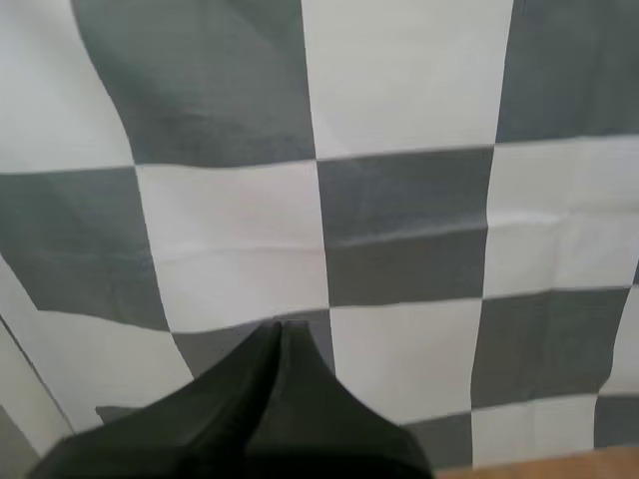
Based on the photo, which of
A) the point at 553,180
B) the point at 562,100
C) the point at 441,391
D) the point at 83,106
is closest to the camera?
the point at 83,106

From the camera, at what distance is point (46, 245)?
350 millimetres

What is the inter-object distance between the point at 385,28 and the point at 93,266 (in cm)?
32.8

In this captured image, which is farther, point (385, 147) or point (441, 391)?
point (441, 391)

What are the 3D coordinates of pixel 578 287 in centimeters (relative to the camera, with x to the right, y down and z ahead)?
(26.3, 5.1, 40.1)

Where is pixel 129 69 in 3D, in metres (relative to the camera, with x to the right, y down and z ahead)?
(-0.149, -0.128, 0.290)

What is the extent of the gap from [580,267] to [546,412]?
19.7cm

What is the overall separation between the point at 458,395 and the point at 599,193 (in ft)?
0.865

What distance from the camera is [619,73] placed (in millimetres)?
311

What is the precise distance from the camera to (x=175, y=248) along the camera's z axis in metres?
0.351

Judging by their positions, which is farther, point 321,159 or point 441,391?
point 441,391

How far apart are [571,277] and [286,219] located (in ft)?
0.979

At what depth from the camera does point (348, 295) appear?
0.391 metres

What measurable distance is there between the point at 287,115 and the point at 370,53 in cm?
8.1

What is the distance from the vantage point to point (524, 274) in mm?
393

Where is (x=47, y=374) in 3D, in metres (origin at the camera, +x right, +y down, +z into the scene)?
(-0.330, 0.161, 0.454)

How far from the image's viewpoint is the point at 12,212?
1.094ft

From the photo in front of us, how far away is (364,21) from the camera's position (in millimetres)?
292

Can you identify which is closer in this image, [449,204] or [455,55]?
[455,55]

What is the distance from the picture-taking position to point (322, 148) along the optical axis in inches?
12.92

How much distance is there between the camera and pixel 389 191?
13.72 inches

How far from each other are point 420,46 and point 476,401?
1.280 feet

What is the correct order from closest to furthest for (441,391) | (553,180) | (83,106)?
1. (83,106)
2. (553,180)
3. (441,391)
